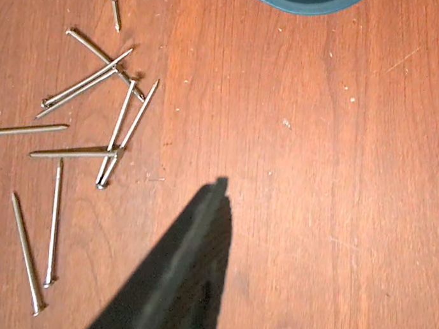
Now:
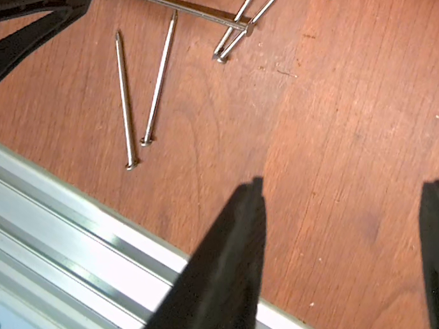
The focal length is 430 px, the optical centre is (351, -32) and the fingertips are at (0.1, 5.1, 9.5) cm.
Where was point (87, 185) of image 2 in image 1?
out of view
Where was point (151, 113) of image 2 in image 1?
[51, 256]
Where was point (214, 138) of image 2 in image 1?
[107, 256]
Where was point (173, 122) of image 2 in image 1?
[71, 256]
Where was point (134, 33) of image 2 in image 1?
[29, 189]
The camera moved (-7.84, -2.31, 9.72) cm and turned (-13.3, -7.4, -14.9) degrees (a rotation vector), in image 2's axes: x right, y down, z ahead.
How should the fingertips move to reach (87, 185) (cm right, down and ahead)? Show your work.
Match in image 1: out of view, so can't triangulate
Depth: about 25.6 cm
Right of the camera: about -15.7 cm
Down from the camera: about 12.1 cm
From the fingertips = (right, down, depth) - fingertips = (-15.7, 12.1, 25.6) - (0.1, 5.1, 9.5) = (-15.8, 7.0, 16.1) cm
Would the fingertips close on that exact spot? no
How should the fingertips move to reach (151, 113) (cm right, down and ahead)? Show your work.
Match in image 1: (51, 256)
Lens distortion: small, but non-square pixels can throw off triangulation
Depth: about 24.0 cm
Right of the camera: about -11.2 cm
Down from the camera: about 7.6 cm
From the fingertips = (right, down, depth) - fingertips = (-11.2, 7.6, 24.0) - (0.1, 5.1, 9.5) = (-11.3, 2.5, 14.5) cm
Would the fingertips close on that exact spot? no
